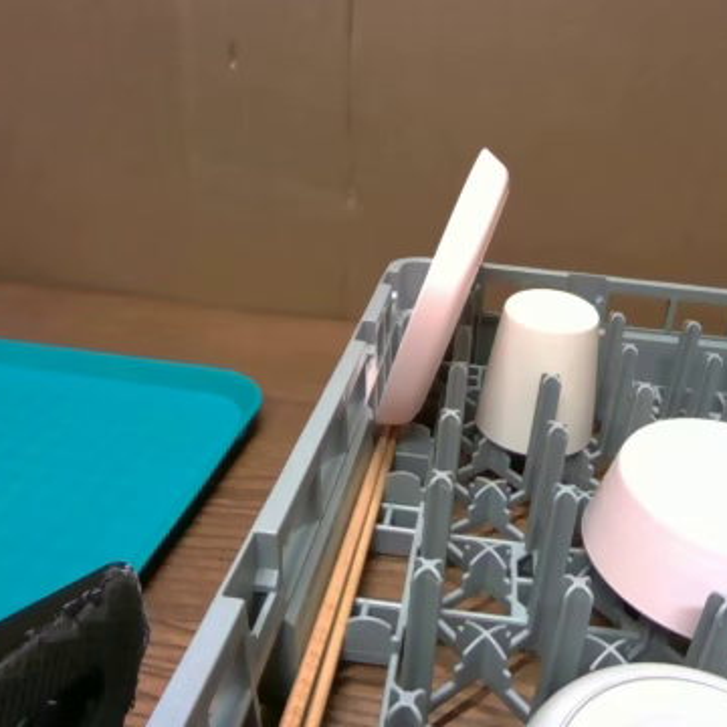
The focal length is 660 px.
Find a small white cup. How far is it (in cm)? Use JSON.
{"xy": [540, 364], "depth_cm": 37.6}
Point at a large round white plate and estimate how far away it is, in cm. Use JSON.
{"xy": [451, 283], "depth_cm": 32.8}
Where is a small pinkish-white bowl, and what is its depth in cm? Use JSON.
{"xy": [713, 515], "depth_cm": 26.3}
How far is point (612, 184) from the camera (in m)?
0.563
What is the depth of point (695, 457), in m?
0.301
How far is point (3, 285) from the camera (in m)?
0.655
